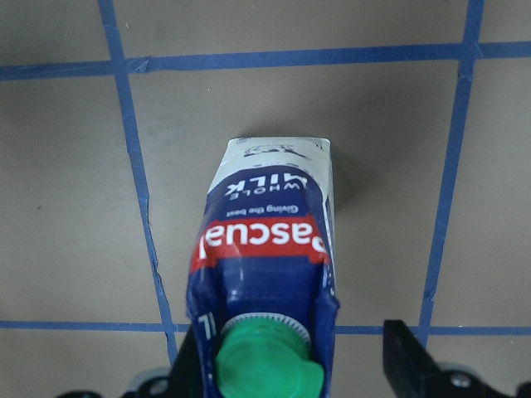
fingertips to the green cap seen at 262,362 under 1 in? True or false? False
